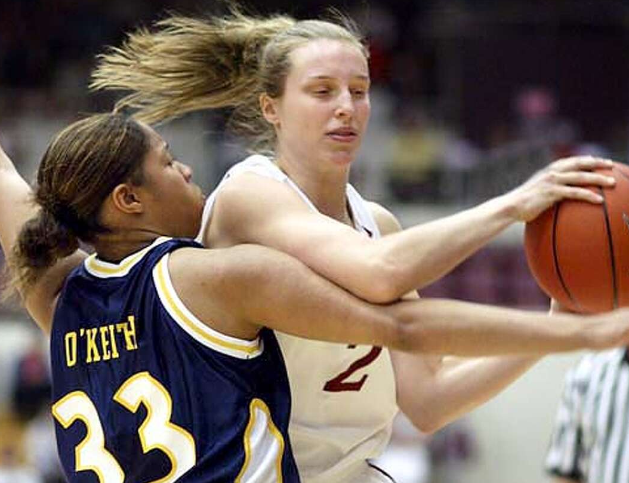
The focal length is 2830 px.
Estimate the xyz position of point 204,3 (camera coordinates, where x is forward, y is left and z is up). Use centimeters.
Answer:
(2798, 109, 235)

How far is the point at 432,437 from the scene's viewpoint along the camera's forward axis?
1857cm

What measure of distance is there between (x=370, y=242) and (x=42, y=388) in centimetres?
1355

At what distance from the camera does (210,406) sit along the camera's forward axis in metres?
5.96

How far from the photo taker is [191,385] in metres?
5.95

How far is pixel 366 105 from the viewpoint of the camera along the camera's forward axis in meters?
6.62

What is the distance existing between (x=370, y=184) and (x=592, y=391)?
14.0m

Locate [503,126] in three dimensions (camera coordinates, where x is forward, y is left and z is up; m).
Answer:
(24.98, -1.67, 1.02)

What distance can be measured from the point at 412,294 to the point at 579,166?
984 millimetres

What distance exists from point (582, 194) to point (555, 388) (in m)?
12.3

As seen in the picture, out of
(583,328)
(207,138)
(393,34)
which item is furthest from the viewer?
(393,34)

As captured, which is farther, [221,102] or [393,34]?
[393,34]

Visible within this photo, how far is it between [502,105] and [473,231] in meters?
20.0

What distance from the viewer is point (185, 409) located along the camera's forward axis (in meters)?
5.96

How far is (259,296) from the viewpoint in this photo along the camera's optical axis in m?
5.82

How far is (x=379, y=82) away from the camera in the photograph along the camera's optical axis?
2614cm

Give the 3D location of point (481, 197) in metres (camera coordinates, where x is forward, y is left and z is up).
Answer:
(22.93, -1.35, 0.36)

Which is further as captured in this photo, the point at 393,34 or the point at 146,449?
the point at 393,34

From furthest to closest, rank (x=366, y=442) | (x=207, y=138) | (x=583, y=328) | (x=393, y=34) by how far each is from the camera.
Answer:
(x=393, y=34) > (x=207, y=138) > (x=366, y=442) > (x=583, y=328)

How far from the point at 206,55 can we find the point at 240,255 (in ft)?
4.69

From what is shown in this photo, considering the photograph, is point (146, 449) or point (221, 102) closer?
point (146, 449)

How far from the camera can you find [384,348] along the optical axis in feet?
22.8

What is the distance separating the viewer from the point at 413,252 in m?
5.67
